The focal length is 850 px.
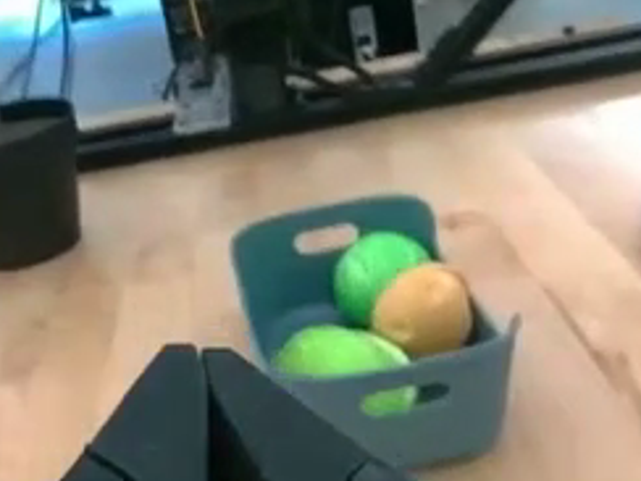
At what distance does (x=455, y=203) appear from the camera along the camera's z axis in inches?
23.37

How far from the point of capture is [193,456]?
76 mm

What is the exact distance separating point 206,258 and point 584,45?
0.430m

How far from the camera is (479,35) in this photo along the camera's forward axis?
75.8cm

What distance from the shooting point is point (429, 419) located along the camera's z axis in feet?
1.132

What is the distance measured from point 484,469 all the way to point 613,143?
353 mm

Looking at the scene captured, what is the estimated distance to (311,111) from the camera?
759 mm

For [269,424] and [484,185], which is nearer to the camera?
[269,424]

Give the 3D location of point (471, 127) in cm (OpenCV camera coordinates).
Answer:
(11.4, -9.0, 71.7)

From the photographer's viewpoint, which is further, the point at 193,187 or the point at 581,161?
the point at 193,187

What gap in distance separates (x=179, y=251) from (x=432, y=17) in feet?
2.244

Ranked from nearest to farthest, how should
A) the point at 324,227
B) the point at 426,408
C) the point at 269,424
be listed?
the point at 269,424 < the point at 426,408 < the point at 324,227

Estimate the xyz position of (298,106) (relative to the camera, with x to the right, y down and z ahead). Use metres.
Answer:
(-0.023, -0.119, 0.769)

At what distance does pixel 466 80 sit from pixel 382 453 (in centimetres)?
48.6

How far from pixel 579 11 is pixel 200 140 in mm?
447

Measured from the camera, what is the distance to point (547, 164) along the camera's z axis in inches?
24.86

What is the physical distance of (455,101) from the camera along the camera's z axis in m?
0.775

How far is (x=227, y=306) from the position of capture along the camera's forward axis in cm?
51.1

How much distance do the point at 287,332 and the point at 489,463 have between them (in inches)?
5.35

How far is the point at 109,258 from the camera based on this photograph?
0.589 meters

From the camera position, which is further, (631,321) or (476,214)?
(476,214)

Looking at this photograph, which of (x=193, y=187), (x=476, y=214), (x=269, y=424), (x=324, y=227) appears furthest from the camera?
(x=193, y=187)

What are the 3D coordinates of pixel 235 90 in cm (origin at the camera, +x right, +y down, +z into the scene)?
(-7.7, -13.2, 75.6)
